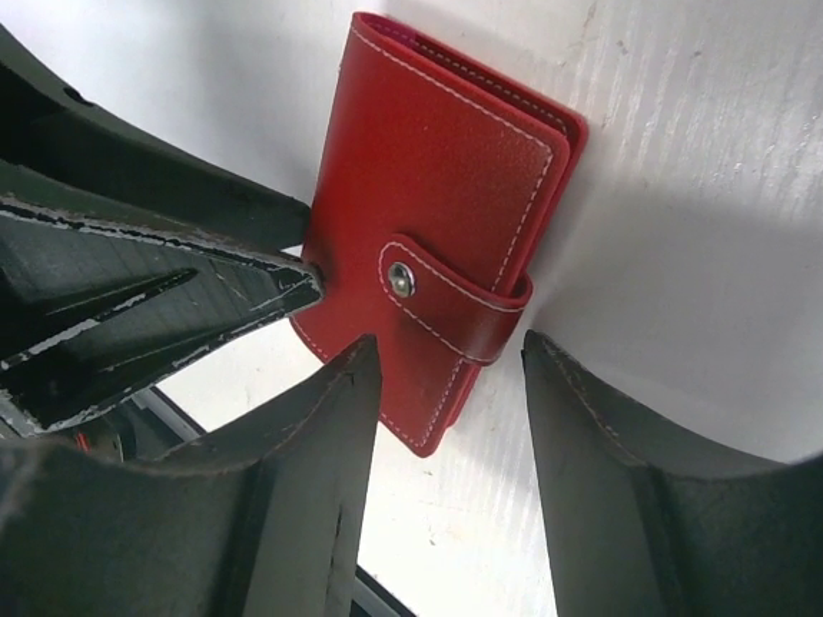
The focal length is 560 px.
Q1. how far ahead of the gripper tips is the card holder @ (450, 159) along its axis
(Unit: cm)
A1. 3 cm

